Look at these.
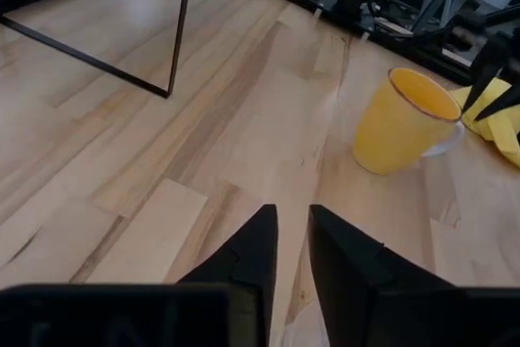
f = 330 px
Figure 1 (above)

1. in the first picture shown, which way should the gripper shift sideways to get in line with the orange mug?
right
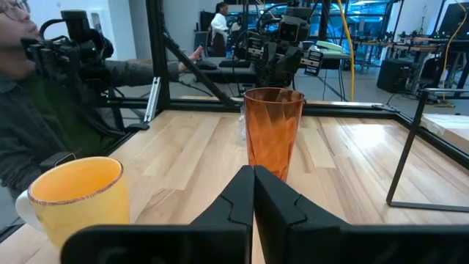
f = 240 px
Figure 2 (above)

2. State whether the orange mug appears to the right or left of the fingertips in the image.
left
